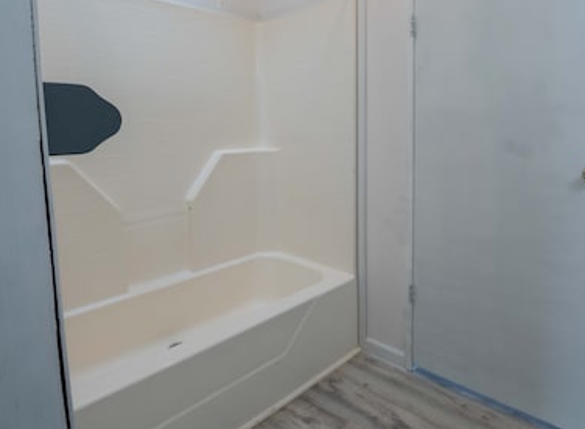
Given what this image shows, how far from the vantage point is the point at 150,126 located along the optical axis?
2.15 metres

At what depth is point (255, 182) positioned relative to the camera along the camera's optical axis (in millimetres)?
2590

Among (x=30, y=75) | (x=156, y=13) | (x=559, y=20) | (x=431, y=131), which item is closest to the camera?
(x=30, y=75)

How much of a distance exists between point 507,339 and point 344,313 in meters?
0.81

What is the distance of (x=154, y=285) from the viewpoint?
7.41 feet

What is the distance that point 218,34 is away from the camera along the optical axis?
228cm

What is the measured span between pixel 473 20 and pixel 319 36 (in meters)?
0.91

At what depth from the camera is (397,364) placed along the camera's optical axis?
6.60 feet

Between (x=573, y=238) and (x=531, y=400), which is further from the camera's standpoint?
(x=531, y=400)

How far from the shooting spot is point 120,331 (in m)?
2.15

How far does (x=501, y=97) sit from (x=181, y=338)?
202 cm

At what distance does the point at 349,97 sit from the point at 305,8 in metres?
0.65

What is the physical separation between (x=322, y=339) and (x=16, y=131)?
5.52 feet

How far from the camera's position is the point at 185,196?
7.68 ft

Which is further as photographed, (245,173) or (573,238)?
(245,173)

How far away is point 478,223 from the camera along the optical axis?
5.05ft

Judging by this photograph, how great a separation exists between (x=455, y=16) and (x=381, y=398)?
1.75 metres

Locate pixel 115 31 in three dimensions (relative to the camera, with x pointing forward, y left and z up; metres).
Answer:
(1.95, 0.83, 0.91)

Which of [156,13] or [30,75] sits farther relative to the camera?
[156,13]

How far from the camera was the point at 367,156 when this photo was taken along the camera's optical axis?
6.43ft

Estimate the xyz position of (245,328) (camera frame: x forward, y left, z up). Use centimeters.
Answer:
(167, 16, -44)

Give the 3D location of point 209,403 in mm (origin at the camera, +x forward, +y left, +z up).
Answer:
(1626, 275, -685)

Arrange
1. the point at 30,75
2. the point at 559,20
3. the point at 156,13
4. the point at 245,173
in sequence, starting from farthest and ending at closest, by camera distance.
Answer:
1. the point at 245,173
2. the point at 156,13
3. the point at 559,20
4. the point at 30,75
